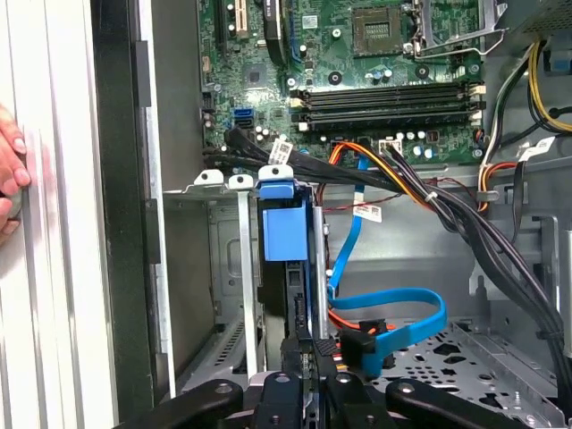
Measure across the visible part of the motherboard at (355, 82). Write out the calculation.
Real size ≈ 24.1 cm
Endpoints: (203, 82), (481, 82)
Size in the image = 481 - 203 = 278 px
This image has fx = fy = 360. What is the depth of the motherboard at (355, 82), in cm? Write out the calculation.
Distance from the camera = focal length · real size / size in the image = 360 · 24.1 / 278 = 31.2 cm
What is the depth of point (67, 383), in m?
0.361
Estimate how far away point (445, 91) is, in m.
0.299
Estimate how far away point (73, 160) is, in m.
0.354
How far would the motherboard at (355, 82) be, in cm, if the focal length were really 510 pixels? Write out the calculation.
Distance from the camera = focal length · real size / size in the image = 510 · 24.1 / 278 = 44.2 cm
